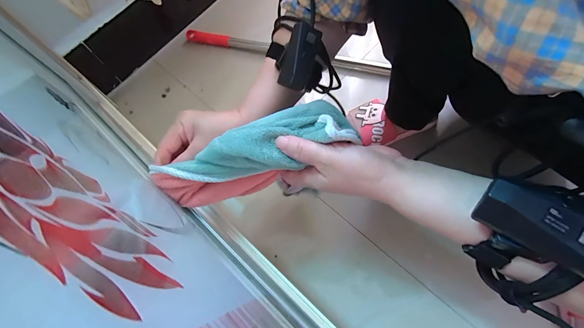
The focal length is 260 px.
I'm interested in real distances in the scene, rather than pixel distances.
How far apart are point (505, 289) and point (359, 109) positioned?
405mm

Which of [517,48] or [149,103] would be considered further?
[149,103]

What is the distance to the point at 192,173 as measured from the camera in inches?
11.94

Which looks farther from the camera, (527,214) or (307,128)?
(307,128)

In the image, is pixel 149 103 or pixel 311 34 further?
pixel 149 103

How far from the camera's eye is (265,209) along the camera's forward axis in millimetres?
511

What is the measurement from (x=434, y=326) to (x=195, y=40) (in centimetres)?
82.6

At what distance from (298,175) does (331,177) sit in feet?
0.178

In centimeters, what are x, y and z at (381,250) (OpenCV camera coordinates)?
(17.5, 17.0, 51.7)

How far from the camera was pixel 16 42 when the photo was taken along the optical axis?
15.06 inches

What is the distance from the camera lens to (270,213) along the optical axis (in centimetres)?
51.3

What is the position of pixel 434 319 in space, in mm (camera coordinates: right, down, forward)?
(249, 273, 463)

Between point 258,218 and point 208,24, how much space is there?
60.1 centimetres

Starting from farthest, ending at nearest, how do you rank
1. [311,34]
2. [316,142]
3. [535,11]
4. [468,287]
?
1. [468,287]
2. [311,34]
3. [316,142]
4. [535,11]

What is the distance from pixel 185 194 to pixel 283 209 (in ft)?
0.768

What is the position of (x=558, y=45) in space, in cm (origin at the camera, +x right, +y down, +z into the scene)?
(12.7, -5.6, 12.6)

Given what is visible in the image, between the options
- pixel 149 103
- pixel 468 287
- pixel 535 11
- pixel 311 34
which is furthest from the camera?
pixel 149 103

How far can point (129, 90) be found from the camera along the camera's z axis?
0.649 meters

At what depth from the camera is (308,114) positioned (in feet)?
0.922

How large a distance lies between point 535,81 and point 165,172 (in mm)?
329

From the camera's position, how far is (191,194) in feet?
1.065

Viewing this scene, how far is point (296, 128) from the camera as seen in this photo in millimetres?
280

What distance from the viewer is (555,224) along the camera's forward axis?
0.527 ft
